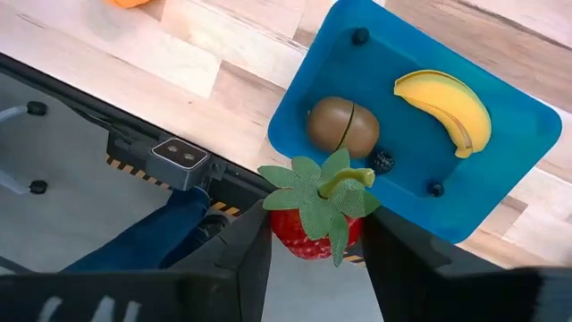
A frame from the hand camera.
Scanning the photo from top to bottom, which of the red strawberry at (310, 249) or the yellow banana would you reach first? The yellow banana.
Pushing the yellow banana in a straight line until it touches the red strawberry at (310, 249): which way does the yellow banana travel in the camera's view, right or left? Left.
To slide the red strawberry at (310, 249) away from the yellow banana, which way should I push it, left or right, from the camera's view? Left.
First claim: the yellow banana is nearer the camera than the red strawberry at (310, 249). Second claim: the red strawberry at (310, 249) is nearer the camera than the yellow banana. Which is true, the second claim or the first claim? The second claim.
